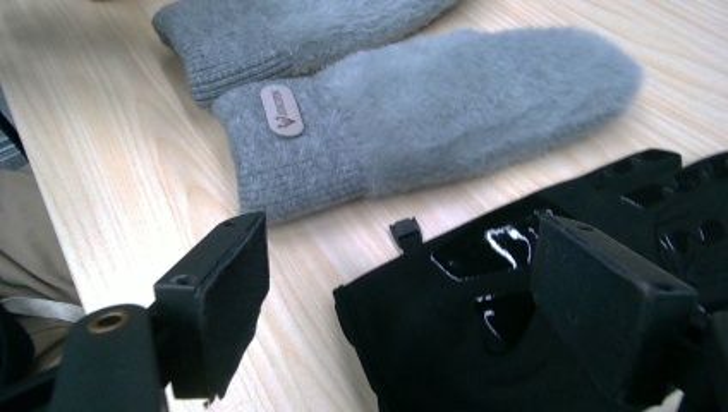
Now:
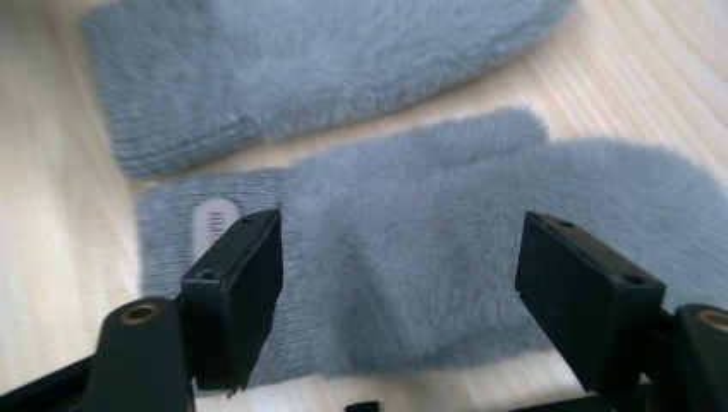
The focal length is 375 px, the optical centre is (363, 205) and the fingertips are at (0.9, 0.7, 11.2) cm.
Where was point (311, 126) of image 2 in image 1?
[326, 55]
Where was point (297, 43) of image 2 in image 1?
[310, 4]
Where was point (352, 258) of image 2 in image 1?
[374, 103]
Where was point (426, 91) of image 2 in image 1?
[401, 26]
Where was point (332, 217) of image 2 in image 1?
[356, 86]
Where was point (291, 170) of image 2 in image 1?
[319, 74]
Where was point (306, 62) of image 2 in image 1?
[317, 13]
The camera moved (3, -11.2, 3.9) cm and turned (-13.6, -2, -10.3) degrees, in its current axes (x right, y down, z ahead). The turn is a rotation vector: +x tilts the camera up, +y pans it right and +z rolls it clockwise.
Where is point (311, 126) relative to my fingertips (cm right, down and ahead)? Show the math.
Same point in image 1: (326, 55)
Lens distortion: small
Without the rotation = (326, 55) rotated by (13.6, 2, 10.3) degrees = (375, -65)
Shift in y = -65 - 126 = -191 px
Pixels from centre = -65 - 205 = -270 px
Depth = (focal length * move down - pixels from centre * move ahead) / shift = (375 * (-11.2) - (-270) * 3.9) / (-191) = (-4200 - (-1053)) / (-191) = -3147 / (-191) = 16.5 cm
Right of the camera = (x - centre x) * depth / focal length = (311 - 363) * 16.5 / 375 = -2.3 cm
Down from the camera = (y - centre y) * depth / focal length = (126 - 205) * 16.5 / 375 = -3.5 cm
From the fingertips = (right, down, depth) - fingertips = (-2.3, -3.5, 16.5) - (0.9, 0.7, 11.2) = (-3.2, -4.2, 5.3) cm
Between the fingers? no
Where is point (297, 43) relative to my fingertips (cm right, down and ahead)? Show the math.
Same point in image 1: (310, 4)
Lens distortion: small
Without the rotation = (310, 4) rotated by (13.6, 2, 10.3) degrees = (367, -136)
Shift in y = -136 - 43 = -179 px
Pixels from centre = -136 - 205 = -341 px
Depth = (focal length * move down - pixels from centre * move ahead) / shift = (375 * (-11.2) - (-341) * 3.9) / (-179) = (-4200 - (-1329.9)) / (-179) = -2870.1 / (-179) = 16.0 cm
Right of the camera = (x - centre x) * depth / focal length = (297 - 363) * 16.0 / 375 = -2.8 cm
Down from the camera = (y - centre y) * depth / focal length = (43 - 205) * 16.0 / 375 = -6.9 cm
From the fingertips = (right, down, depth) - fingertips = (-2.8, -6.9, 16.0) - (0.9, 0.7, 11.2) = (-3.7, -7.6, 4.8) cm
Between the fingers? no
